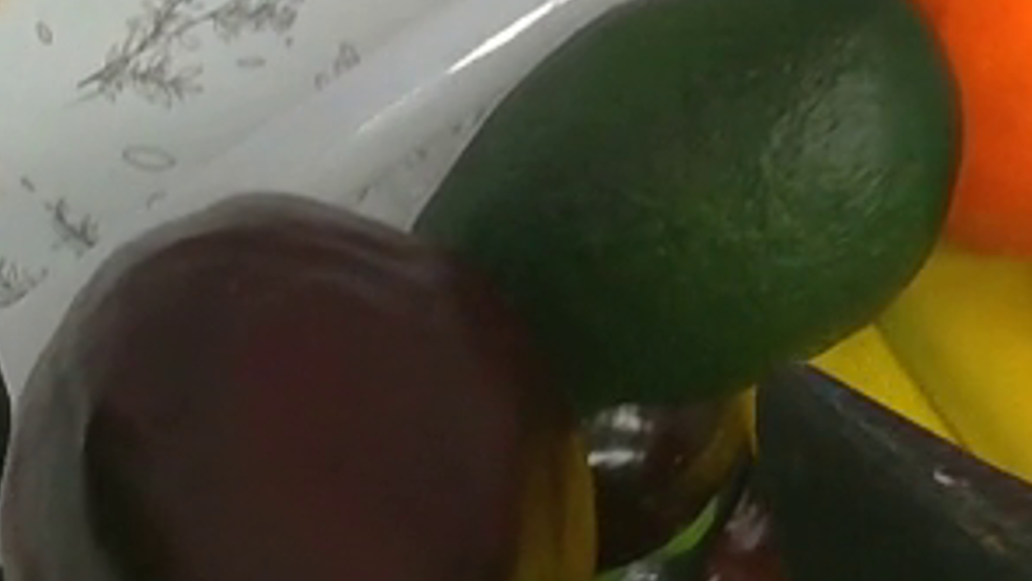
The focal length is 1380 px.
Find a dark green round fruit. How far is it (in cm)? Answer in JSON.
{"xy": [708, 187], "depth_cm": 17.6}
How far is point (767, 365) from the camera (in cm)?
18.4
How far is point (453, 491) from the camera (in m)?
0.15
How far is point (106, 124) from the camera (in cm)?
31.0
